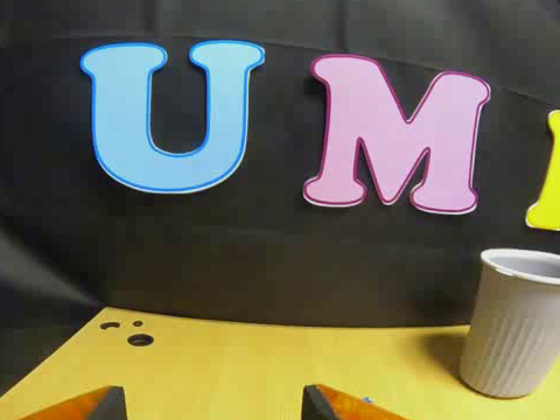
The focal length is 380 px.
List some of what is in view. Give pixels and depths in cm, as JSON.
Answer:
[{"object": "wooden desktop", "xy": [210, 368], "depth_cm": 59.8}]

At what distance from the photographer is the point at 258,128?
0.69 metres

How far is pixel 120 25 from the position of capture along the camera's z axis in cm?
61.4

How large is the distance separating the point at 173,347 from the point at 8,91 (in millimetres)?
718

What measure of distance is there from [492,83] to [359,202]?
17.35 inches

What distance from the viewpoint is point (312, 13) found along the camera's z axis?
64.2cm

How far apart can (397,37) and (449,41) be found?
127 millimetres

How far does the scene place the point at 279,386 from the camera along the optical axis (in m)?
0.56

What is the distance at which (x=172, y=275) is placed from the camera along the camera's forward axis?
0.74 meters

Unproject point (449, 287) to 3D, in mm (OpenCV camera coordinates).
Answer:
(397, 193, 780)

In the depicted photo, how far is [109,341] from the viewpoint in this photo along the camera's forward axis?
2.095ft

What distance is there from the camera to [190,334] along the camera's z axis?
0.72 m

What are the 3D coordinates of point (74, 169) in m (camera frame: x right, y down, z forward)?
(-0.414, -0.098, 0.672)

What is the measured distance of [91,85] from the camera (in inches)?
25.09

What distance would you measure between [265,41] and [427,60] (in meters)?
0.33
